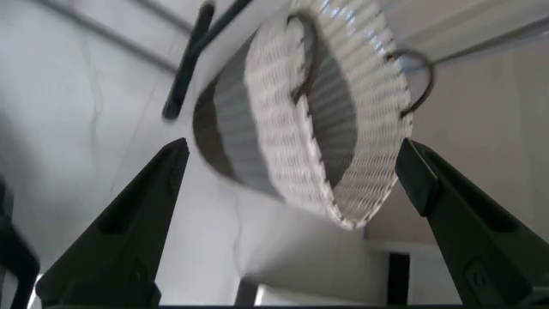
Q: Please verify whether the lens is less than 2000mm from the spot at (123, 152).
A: yes
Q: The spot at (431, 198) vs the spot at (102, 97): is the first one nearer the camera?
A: yes
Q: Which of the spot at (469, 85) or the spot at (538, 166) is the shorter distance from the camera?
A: spot at (538, 166)
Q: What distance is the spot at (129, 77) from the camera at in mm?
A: 703
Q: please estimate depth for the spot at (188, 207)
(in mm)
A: 750
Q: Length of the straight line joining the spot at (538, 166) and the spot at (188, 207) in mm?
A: 1066
